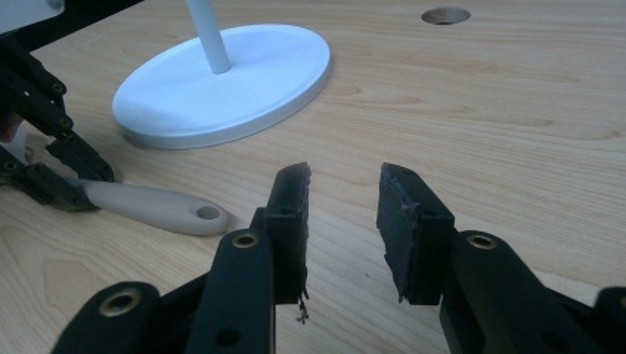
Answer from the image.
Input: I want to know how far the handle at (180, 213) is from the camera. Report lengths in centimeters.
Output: 17.7 cm.
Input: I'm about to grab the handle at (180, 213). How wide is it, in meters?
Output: 0.021 m.
